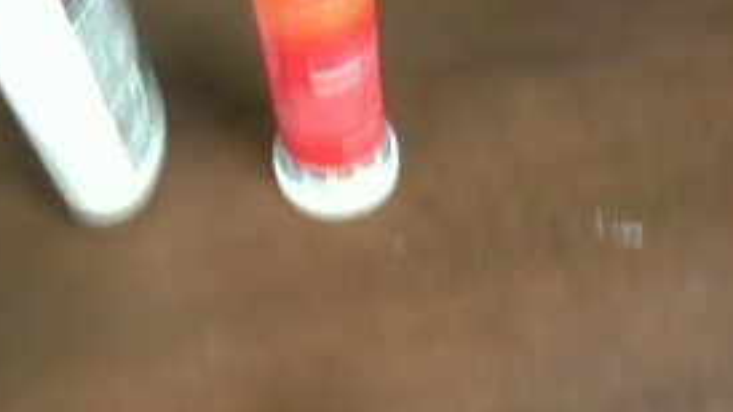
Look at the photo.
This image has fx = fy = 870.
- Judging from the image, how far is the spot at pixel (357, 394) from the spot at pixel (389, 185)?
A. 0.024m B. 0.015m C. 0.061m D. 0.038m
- C.
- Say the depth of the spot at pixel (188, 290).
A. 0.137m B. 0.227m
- B.
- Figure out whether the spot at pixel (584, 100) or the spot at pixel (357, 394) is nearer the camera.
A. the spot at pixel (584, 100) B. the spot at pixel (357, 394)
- B.
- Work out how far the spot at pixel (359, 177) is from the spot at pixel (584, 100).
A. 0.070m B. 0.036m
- A.
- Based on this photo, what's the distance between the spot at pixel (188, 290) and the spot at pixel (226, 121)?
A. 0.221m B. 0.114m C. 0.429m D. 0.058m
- D.
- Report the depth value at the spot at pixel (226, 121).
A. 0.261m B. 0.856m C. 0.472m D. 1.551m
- A.
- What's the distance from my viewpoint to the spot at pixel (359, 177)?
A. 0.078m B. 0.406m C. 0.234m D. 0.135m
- C.
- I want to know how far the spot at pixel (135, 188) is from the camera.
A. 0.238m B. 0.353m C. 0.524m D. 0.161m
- A.
